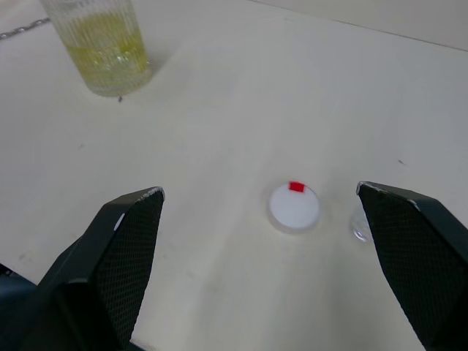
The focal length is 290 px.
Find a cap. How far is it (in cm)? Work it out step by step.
Pixel: (295, 207)
Edge pixels: (268, 205), (319, 205)
Size in pixels = 319 - 268 = 51 px
Physical size ~ 3.6 cm
Distance from the camera = focal length * physical size / size in pixels = 290 * 3.6 / 51 = 20.5 cm
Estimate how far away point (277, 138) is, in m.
0.25
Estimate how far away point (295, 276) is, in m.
0.19
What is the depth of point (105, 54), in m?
0.25
